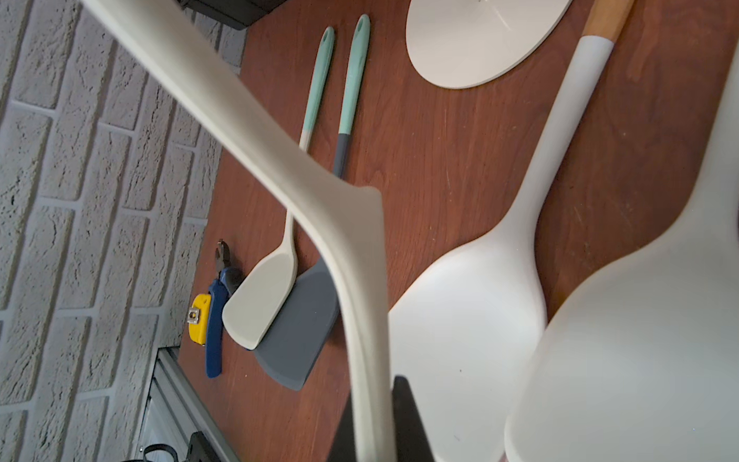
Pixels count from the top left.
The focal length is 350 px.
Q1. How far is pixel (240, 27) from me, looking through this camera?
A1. 55.1 cm

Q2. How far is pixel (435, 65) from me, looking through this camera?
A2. 26.1 cm

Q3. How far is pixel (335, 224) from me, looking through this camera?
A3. 6.6 cm

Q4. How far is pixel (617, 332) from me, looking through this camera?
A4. 14.7 cm

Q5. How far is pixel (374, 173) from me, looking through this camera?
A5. 29.9 cm

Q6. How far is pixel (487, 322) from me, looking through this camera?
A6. 19.6 cm

